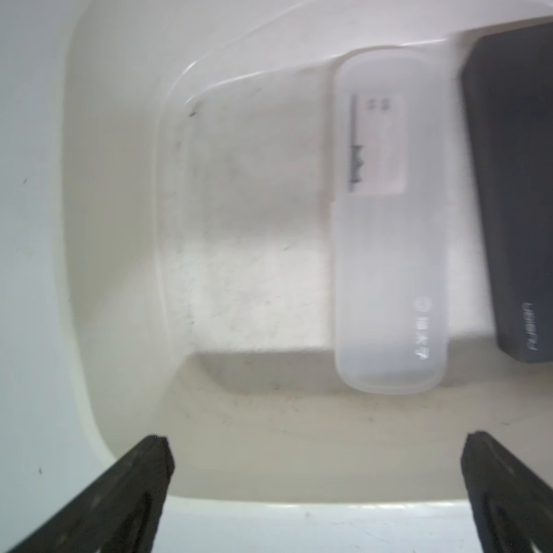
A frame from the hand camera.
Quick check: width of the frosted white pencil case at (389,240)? 8.2 centimetres.
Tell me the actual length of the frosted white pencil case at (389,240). 23.6 centimetres.
